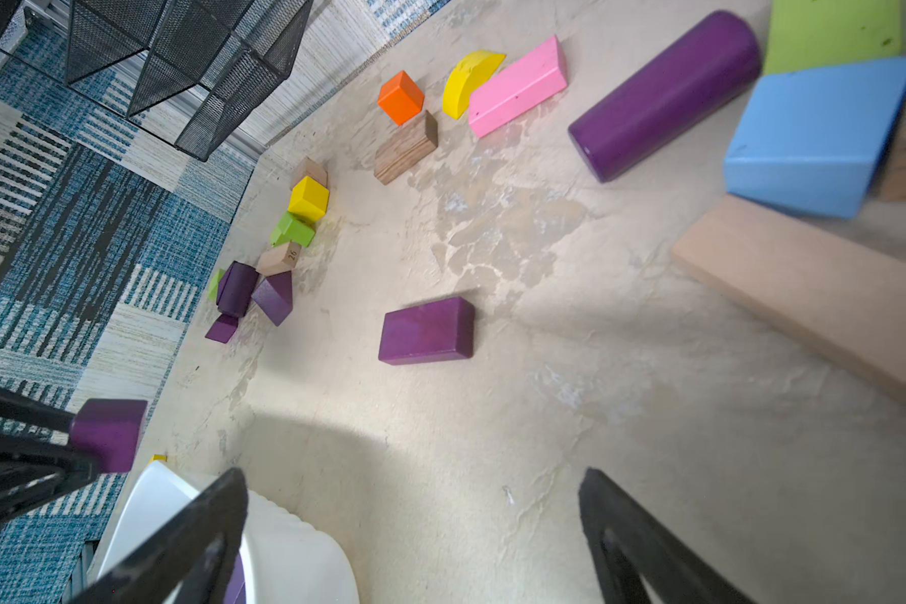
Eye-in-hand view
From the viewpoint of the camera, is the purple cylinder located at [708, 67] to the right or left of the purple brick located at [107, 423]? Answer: right
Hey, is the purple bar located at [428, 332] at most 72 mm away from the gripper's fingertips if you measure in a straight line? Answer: no
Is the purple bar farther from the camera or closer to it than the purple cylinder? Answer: farther
